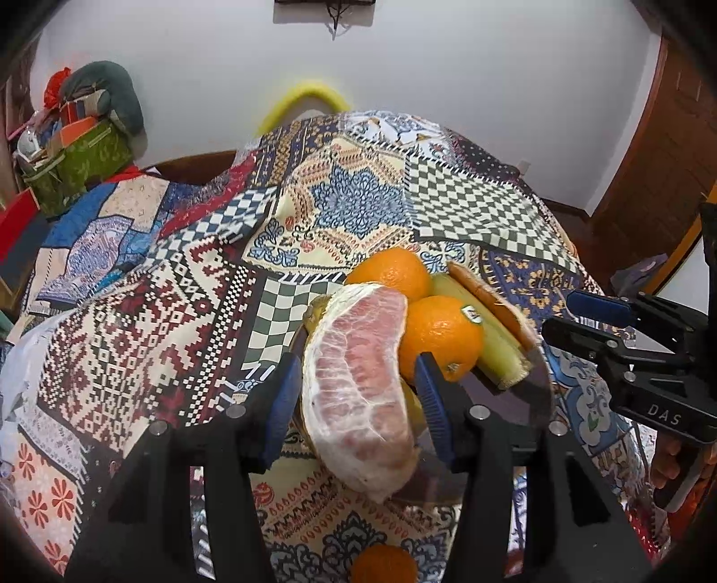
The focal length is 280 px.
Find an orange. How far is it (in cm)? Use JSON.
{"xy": [397, 268], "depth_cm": 18.3}
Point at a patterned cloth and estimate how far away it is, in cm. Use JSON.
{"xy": [178, 339], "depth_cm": 16.0}
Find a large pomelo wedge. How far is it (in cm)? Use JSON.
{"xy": [357, 426], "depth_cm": 11.4}
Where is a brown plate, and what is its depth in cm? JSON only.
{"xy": [526, 403], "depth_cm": 16.1}
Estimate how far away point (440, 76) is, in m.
0.958
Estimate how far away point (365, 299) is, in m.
0.157
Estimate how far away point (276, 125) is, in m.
1.085
